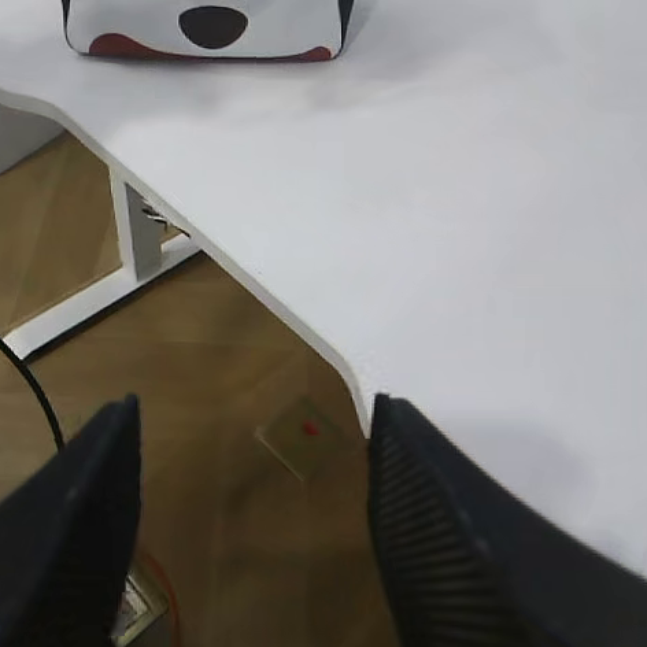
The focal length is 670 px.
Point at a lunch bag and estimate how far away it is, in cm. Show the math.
Pixel: (209, 28)
Edges: (66, 30), (344, 30)
Size in the image = 344 - 66 = 278 px
Real size: about 22.9 cm
Depth = focal length * real size / size in the image = 670 * 22.9 / 278 = 55.2 cm
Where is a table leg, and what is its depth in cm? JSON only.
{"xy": [136, 233], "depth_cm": 123.8}
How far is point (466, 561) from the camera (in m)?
0.07
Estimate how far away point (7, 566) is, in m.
0.07
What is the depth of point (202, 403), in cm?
123.3
